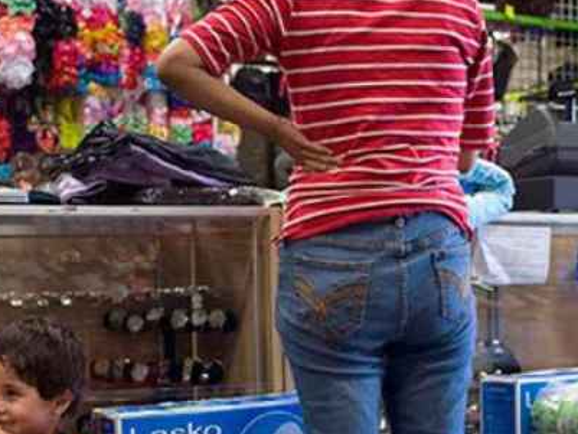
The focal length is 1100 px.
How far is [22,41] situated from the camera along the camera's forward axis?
15.8 ft

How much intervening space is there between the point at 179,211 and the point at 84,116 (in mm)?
2558

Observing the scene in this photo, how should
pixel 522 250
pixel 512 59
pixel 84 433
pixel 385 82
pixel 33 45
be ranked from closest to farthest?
pixel 385 82
pixel 84 433
pixel 522 250
pixel 512 59
pixel 33 45

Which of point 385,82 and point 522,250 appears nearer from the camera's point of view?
point 385,82

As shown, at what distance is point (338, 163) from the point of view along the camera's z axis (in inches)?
75.8

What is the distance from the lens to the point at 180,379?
2.96 m

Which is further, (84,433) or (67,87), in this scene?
(67,87)

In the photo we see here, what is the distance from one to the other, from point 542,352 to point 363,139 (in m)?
1.61

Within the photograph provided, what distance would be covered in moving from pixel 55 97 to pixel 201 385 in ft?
8.39

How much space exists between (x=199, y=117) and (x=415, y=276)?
3474 millimetres

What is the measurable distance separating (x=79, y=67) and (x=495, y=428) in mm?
2960

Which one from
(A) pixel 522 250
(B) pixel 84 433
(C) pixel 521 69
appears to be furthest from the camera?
(C) pixel 521 69

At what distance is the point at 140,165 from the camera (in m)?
2.69

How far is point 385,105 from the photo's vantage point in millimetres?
1909

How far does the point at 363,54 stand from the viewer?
1.90 m

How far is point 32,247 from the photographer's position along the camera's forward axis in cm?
282

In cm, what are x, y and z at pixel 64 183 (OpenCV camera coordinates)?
(-54, -8, 274)

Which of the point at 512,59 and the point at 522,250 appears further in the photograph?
the point at 512,59

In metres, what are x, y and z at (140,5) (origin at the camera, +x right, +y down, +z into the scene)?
(-0.67, -0.96, 5.14)

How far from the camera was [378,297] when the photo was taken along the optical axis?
6.09ft

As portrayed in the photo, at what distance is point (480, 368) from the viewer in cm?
299

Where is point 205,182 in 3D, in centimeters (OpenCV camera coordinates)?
(-20, -8, 271)

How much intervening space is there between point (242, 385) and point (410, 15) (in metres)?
1.20
